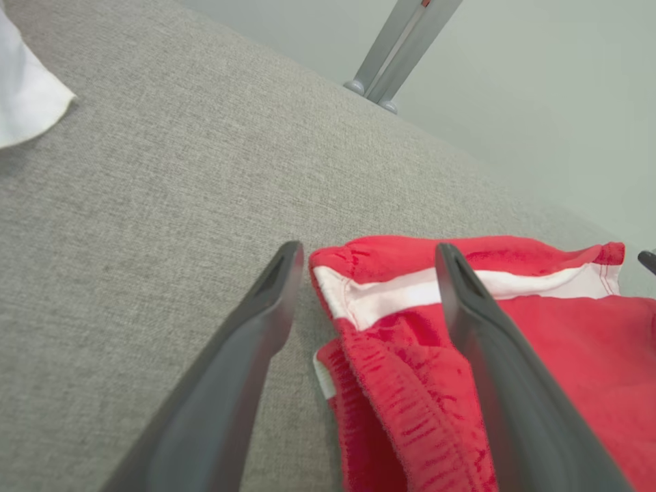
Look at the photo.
### Distance of the spot at 354,87 from the lens?
approximately 0.578 metres

### In terms of depth, which comes first from the camera: the spot at 552,269 or the spot at 284,413?
the spot at 284,413

### Could you figure out which of the spot at 31,245 and the spot at 567,83 is farther away?
the spot at 567,83

### How far from the camera would you say the spot at 247,324 is?
approximately 0.076 metres

### depth from camera for the spot at 263,205
approximately 0.164 metres

### Straight-line distance, the spot at 284,413 to the spot at 354,87?
approximately 0.572 metres

